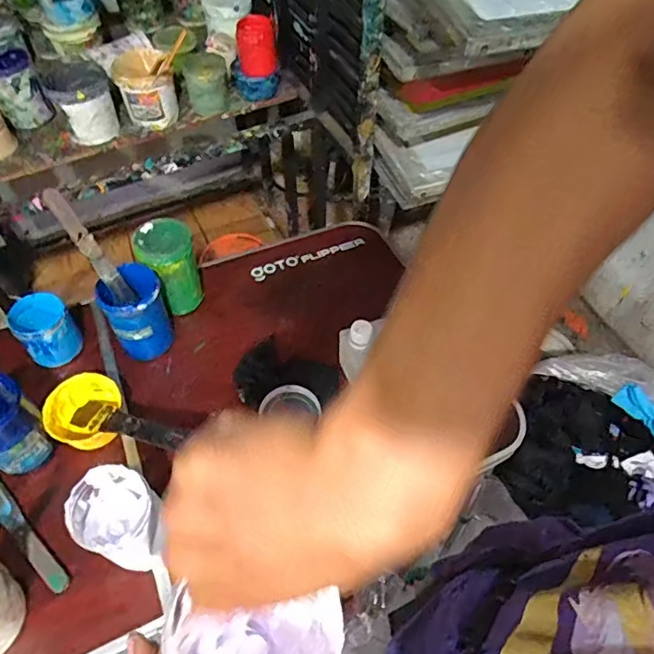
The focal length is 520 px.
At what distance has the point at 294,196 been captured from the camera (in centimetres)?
176.4

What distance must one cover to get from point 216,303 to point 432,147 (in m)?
0.514

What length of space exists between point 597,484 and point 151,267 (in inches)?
40.01

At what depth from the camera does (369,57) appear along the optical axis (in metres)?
0.898

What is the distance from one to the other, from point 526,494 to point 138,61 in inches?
49.43

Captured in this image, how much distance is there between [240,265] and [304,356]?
0.247 m

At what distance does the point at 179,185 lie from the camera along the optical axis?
190.4 cm

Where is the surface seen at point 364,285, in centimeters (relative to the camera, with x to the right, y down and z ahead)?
(7.8, -8.8, 109.3)

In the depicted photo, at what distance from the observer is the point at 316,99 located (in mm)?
1183

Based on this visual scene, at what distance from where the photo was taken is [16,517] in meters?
0.778

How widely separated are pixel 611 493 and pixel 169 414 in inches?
36.45

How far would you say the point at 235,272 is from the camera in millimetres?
1046

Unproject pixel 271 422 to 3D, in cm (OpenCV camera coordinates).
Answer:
(-2.2, 3.7, 20.2)

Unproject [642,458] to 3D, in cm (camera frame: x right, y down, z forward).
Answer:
(67.8, 28.2, 113.3)

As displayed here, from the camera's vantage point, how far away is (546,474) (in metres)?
1.171

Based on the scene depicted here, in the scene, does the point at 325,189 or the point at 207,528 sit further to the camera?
the point at 325,189

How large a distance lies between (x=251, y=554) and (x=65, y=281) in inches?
76.06

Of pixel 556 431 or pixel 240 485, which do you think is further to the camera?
pixel 556 431

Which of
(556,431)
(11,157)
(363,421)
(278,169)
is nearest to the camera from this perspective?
(363,421)

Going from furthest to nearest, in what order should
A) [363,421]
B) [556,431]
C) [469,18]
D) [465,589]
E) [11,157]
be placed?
[556,431], [11,157], [469,18], [465,589], [363,421]

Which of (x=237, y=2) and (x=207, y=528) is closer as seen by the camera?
(x=207, y=528)

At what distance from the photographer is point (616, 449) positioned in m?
1.214

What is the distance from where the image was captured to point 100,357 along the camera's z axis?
36.31 inches
